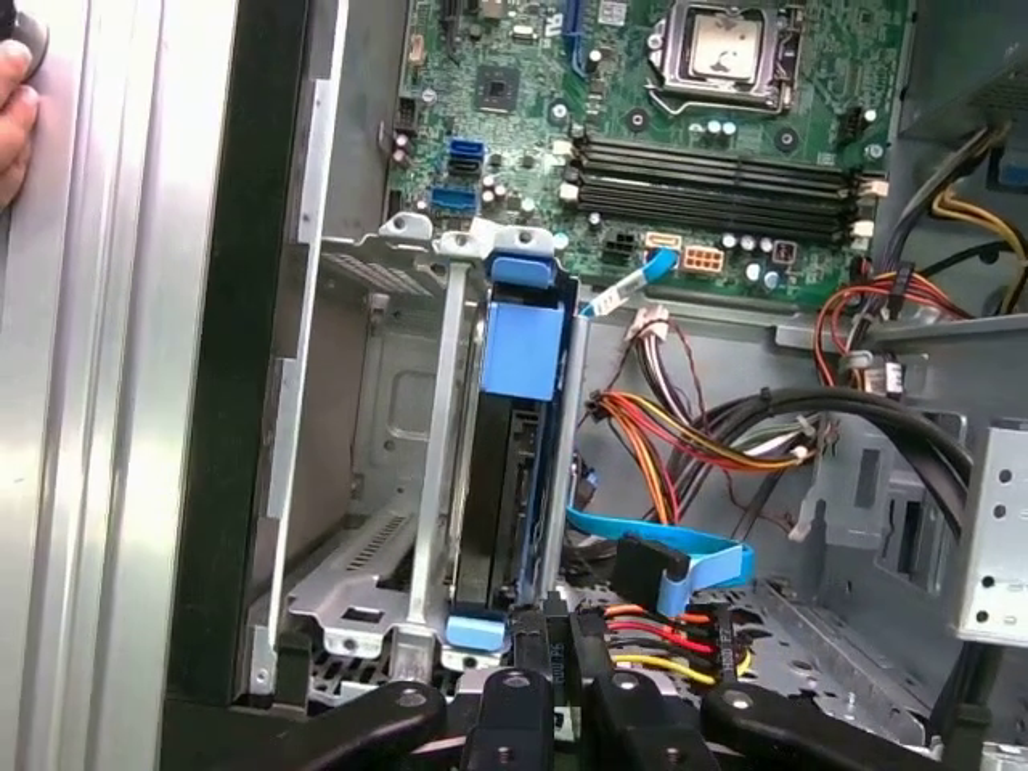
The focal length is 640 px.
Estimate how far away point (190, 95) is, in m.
0.34
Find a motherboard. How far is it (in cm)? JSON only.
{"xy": [712, 129], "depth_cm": 31.1}
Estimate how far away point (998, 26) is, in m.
0.26
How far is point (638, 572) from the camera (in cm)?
13.8
